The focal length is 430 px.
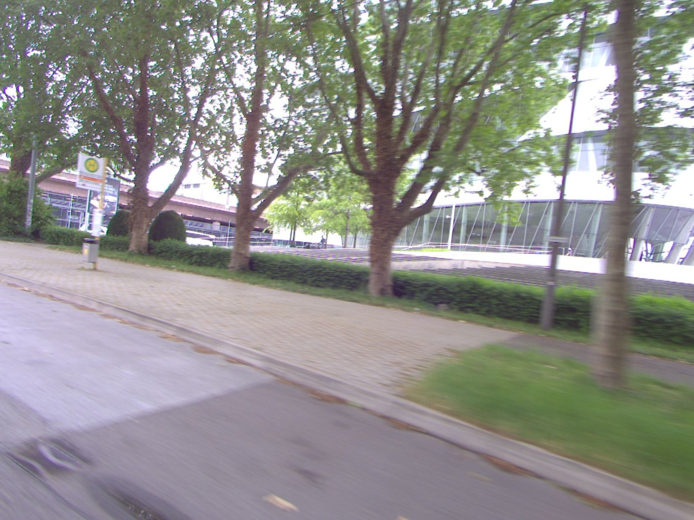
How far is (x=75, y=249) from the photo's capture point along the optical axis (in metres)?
24.2

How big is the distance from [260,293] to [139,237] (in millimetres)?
11975

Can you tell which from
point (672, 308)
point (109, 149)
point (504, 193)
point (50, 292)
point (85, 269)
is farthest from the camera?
point (109, 149)

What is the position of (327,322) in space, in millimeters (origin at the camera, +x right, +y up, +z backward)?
(-390, -1218, -8656)

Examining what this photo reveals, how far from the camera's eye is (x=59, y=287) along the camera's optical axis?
9.45 metres

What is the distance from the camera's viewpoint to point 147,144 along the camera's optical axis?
2237 cm

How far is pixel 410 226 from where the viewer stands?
1509cm

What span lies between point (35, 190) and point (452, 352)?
1261 inches

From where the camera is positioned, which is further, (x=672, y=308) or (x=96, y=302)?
(x=672, y=308)

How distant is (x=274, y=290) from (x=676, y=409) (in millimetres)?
12179

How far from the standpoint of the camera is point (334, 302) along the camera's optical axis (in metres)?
13.3

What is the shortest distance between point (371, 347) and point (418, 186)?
33.7 ft

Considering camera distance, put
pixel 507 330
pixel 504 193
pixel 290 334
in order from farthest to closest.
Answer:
pixel 504 193
pixel 507 330
pixel 290 334

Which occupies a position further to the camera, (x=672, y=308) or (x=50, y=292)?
(x=672, y=308)

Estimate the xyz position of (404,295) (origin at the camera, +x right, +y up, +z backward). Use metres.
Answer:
(2.23, -1.32, -16.44)

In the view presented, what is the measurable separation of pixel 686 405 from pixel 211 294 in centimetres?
971

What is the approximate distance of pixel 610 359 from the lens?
5461mm

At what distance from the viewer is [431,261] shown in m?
27.5

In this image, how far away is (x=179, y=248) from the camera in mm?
21443

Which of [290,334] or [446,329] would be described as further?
[446,329]

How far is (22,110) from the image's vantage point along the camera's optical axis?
2010 cm

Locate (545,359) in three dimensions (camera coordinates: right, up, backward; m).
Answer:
(3.34, -1.62, -7.12)

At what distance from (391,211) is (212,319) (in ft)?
29.0
